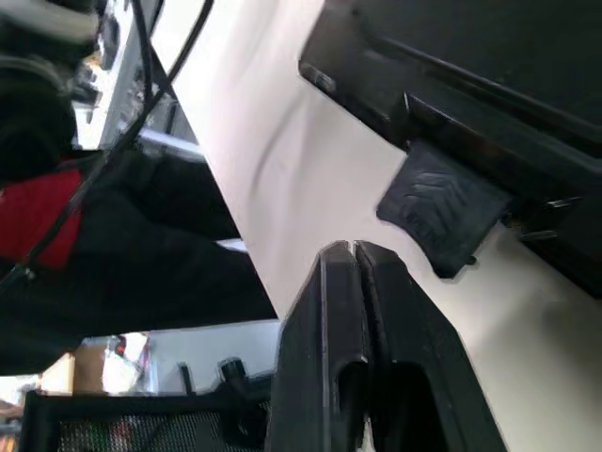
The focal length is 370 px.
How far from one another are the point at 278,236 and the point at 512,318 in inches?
4.43

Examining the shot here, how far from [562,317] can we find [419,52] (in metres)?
0.074

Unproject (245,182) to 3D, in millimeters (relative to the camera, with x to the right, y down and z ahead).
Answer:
(-30, -26, 219)

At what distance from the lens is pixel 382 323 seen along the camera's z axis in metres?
0.063

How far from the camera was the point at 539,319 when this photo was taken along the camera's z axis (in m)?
0.092

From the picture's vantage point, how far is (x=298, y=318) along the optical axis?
0.066 metres

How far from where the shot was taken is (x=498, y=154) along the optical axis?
0.078 meters

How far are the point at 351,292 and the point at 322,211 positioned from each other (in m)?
0.096

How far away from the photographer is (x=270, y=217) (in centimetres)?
19.5

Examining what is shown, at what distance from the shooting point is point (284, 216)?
185 millimetres

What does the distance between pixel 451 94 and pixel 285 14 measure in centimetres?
15.8

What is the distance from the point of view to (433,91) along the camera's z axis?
90 millimetres

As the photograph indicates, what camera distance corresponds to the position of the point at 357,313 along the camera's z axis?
65 millimetres

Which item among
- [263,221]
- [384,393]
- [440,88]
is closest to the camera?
[384,393]

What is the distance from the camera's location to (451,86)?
0.086m

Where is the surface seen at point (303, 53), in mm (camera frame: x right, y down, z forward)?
(2, -61, 132)

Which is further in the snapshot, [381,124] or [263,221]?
[263,221]

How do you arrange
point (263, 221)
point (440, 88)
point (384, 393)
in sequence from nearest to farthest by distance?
point (384, 393) < point (440, 88) < point (263, 221)

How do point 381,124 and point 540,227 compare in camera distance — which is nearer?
point 540,227

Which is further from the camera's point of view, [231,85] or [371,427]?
[231,85]

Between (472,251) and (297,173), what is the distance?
111 mm

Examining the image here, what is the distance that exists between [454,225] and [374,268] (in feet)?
0.078

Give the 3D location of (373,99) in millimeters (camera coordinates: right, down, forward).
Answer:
(21, -35, 104)
